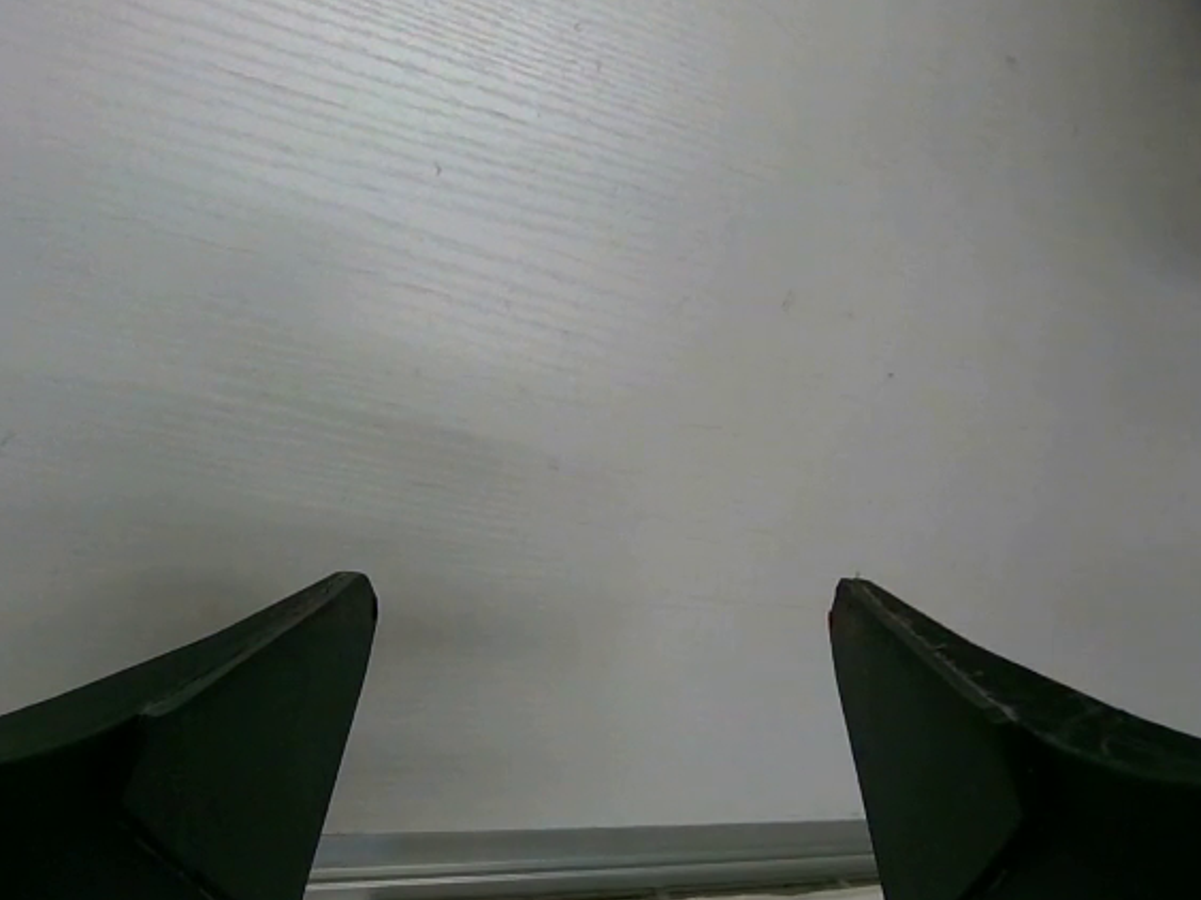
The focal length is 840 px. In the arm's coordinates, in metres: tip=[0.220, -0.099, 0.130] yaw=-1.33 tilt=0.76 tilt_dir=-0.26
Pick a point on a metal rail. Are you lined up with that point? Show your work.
Metal rail: at (604, 860)
Where the gripper would land if it went straight down: (453, 471)
Error right in the picture ≈ 0.052 m
Error up in the picture ≈ -0.158 m
Picture right, in the arm's axes = (cos(yaw), sin(yaw)) = (cos(-1.33), sin(-1.33)) = (0.238, -0.971)
Picture up, in the arm's axes = (-sin(yaw), cos(yaw)) = (0.971, 0.238)
Move = error right * picture right + error up * picture up = 0.052 * (0.238, -0.971) + (-0.158) * (0.971, 0.238) = (-0.141, -0.088) m
New position = tip + move = (0.220, -0.099) + (-0.141, -0.088) = (0.079, -0.187) m
Distance to move = sqrt((-0.141)^2 + (-0.088)^2) = 0.166 m
Lined up (within 0.02 m)? 0.166 >= 0.02, so no
